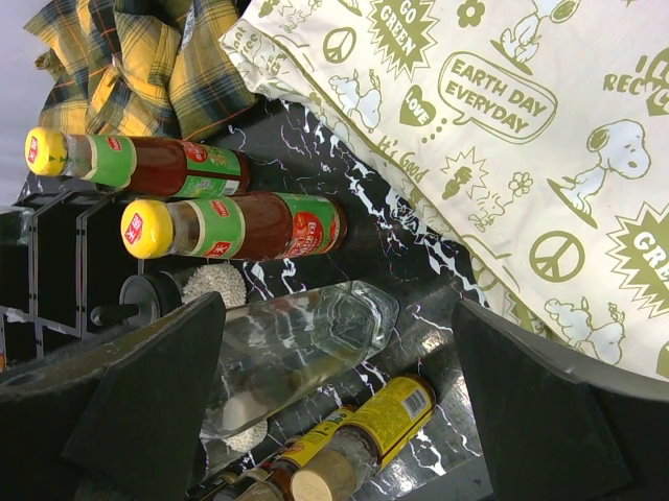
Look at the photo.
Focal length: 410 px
In the pointing direction, the distance still to close between the jaws and the cream printed cloth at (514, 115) is 0.147 meters.
The sideways correction needed to align the end effector with the cream printed cloth is 0.111 meters right.
Measured from the fingertips, the yellow-labelled sauce bottle at (372, 437) is 0.148 meters away.
